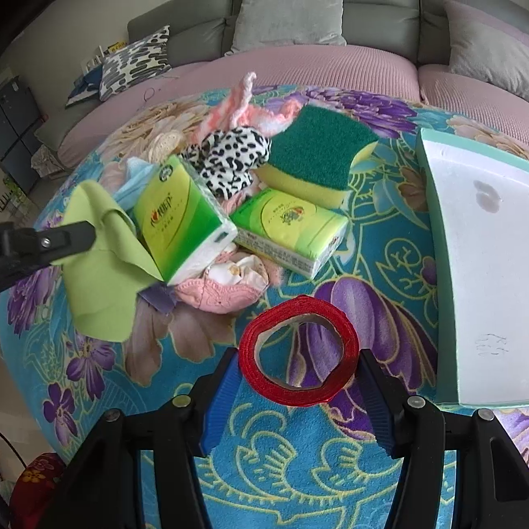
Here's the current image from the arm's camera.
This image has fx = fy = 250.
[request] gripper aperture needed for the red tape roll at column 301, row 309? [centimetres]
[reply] 5.5 cm
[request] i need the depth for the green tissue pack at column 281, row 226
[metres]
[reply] 0.140 m
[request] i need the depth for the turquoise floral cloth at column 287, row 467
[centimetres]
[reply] 11.0 cm
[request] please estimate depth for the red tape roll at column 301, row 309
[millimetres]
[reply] 121 mm
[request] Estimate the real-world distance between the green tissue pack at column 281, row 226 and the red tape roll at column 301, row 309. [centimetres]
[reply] 5.0 cm
